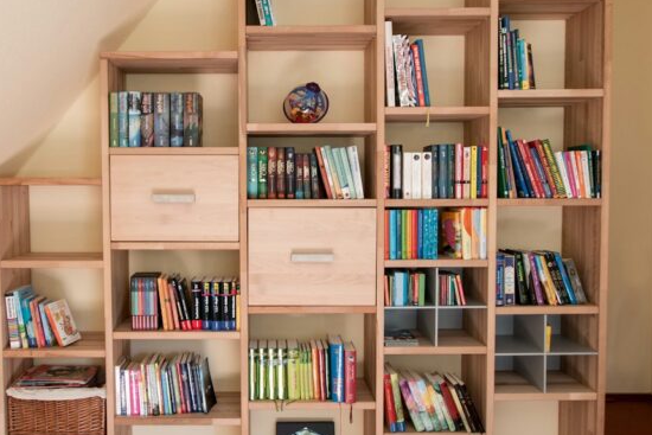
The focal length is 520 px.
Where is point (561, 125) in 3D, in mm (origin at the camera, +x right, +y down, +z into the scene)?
(1054, -425, 2478)

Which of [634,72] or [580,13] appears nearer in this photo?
[580,13]

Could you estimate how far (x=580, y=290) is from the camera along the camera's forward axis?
2295 mm

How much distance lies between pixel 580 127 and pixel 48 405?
253cm

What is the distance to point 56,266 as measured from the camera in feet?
6.55

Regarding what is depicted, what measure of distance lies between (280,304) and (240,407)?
1.62ft

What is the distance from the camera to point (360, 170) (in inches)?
86.8

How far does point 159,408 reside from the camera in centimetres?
210

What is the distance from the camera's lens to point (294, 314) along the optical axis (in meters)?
2.37

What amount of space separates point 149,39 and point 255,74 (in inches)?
19.5

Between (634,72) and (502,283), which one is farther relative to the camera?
(634,72)

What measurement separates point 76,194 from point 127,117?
1.74 feet

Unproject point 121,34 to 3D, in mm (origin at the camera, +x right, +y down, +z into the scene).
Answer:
(-890, -789, 2149)

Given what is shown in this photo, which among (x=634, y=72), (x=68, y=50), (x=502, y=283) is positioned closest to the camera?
(x=68, y=50)

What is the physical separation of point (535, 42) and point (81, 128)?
2.08 metres

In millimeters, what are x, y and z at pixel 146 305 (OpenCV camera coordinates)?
(-741, 356, 2059)

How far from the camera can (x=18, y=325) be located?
6.68 feet

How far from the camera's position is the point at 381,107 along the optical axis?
2.08 metres

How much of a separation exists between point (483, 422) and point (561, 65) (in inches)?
63.0

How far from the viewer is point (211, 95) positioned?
229cm

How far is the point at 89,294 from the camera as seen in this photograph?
7.56 ft

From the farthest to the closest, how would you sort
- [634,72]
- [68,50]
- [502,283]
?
[634,72], [502,283], [68,50]
